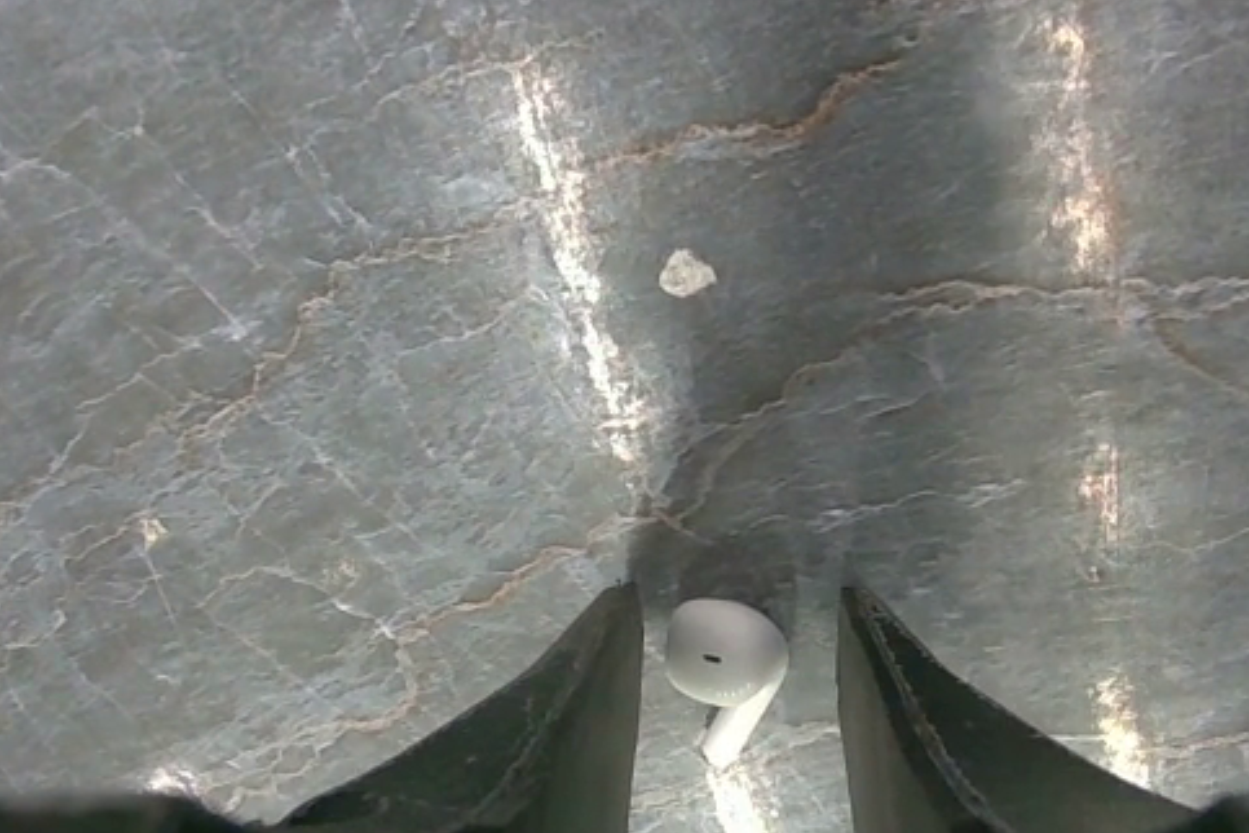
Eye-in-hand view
Measure the width of the white earbud from the image. Report lengths in mm.
17 mm
depth from camera for the white earbud
Report lengths in mm.
149 mm
